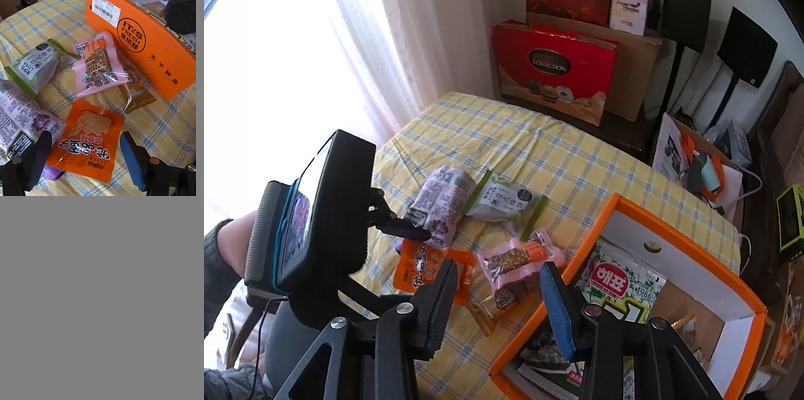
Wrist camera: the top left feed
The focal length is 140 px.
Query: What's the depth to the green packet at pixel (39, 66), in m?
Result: 0.147 metres
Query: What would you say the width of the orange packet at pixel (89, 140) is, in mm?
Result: 54 millimetres
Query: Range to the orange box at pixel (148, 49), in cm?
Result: 13.1 centimetres
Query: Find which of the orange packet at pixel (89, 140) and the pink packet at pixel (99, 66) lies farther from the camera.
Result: the pink packet
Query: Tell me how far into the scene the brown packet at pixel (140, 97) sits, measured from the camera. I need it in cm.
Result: 13.6 centimetres
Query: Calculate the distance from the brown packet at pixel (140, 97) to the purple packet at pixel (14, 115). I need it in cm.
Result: 13.0 centimetres
